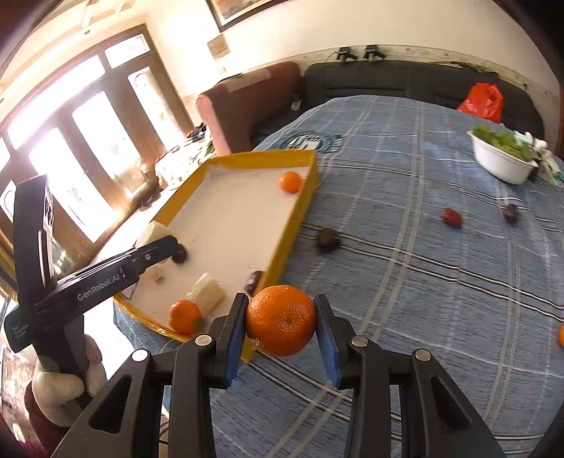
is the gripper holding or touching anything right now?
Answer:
it looks like it has a round orange fruit between its black fingers.
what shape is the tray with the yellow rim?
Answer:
rectangular
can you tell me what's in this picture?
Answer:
a black gripper is at an orange fruit over a table with a blue plaid cloth, with a yellow-rimmed tray, some small dark fruits, a white bowl of greens and another gripper held by a gloved hand on the left.
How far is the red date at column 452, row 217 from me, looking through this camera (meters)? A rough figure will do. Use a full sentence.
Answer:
Along the camera's viewing axis, the red date at column 452, row 217 is 0.19m out.
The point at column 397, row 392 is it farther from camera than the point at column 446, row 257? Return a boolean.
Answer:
False
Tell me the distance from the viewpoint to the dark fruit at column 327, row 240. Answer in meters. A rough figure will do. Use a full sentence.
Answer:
The dark fruit at column 327, row 240 lies at roughly 0.23m from the camera.
